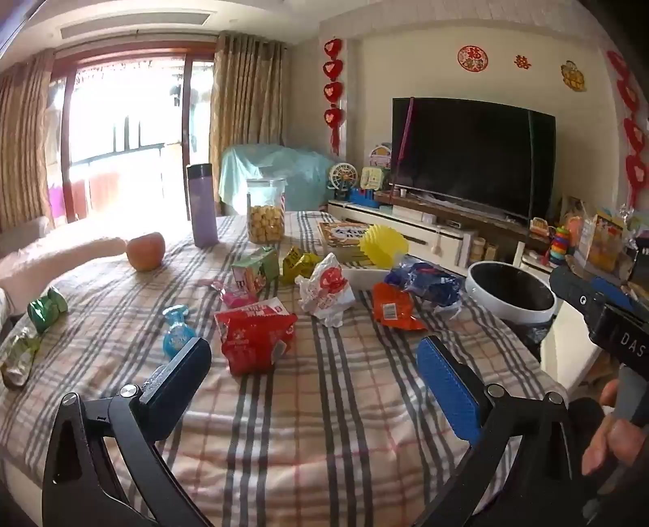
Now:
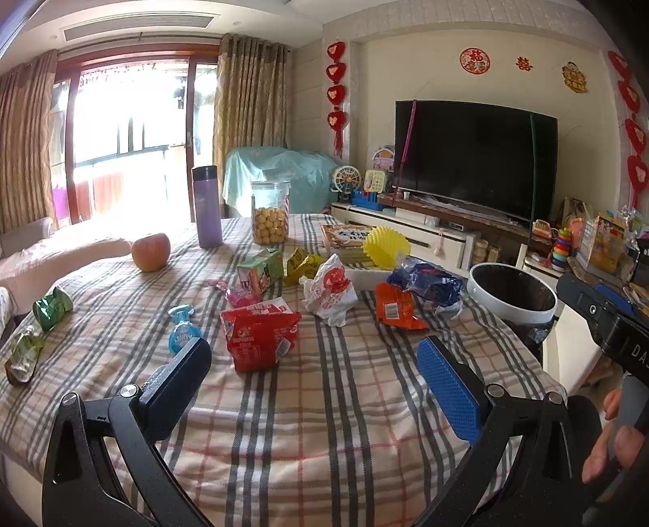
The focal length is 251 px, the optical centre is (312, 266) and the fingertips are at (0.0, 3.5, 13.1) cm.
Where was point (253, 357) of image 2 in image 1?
[249, 360]
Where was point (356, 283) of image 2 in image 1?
[353, 282]
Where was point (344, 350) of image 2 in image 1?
[342, 351]
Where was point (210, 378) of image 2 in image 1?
[206, 380]
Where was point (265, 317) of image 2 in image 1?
[260, 318]
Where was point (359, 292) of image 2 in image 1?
[357, 292]
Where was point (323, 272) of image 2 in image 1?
[319, 271]
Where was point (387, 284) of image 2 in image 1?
[385, 284]
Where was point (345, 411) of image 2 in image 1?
[343, 415]
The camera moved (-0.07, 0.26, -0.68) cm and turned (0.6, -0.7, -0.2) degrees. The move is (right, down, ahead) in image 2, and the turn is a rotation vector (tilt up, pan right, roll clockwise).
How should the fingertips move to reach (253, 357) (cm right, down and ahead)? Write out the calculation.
Same point in image 1: (249, 360)
Lens distortion: small
With the camera's turn undone = (249, 360) rotated by (-0.6, 0.7, 0.2) degrees = (252, 363)
Disparity in y = 363 - 357 = 6 px, too small to triangulate
Depth ≈ 22.3 cm
Right of the camera ≈ -5.6 cm
Down from the camera ≈ 8.6 cm
Offset = (right, down, depth) - fingertips = (-5.6, 8.6, 22.3) - (0.0, 3.5, 13.1) = (-5.6, 5.1, 9.2) cm
Would closing now pinch that exact spot? no
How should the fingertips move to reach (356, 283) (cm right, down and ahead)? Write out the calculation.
Same point in image 1: (353, 282)
Lens distortion: small
With the camera's turn undone = (353, 282) rotated by (-0.6, 0.7, 0.2) degrees = (356, 285)
Disparity in y = 285 - 283 = 2 px, too small to triangulate
Depth ≈ 35.0 cm
Right of the camera ≈ 6.3 cm
Down from the camera ≈ 2.3 cm
Offset = (right, down, depth) - fingertips = (6.3, 2.3, 35.0) - (0.0, 3.5, 13.1) = (6.3, -1.2, 21.9) cm
Would closing now pinch that exact spot? no
